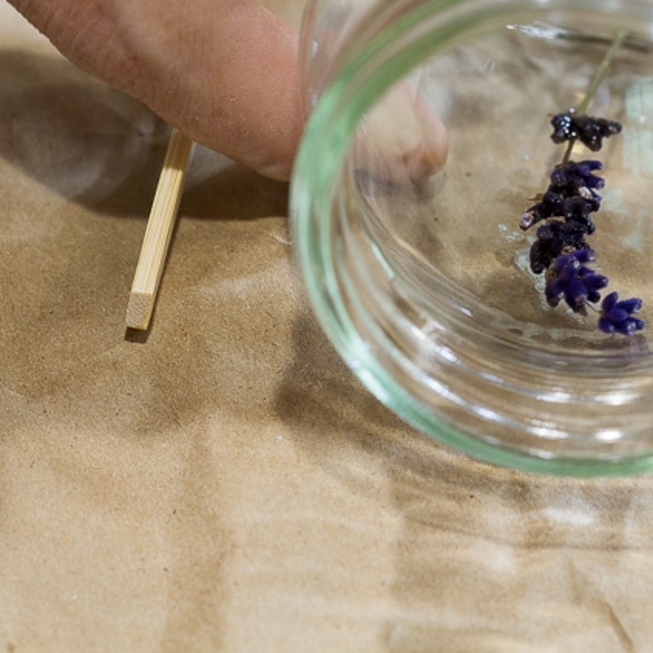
[INFO] object width the lavender sprig: 12 mm
[INFO] dist the lavender sprig at (575, 219) to the wooden stick at (158, 232): 64 mm
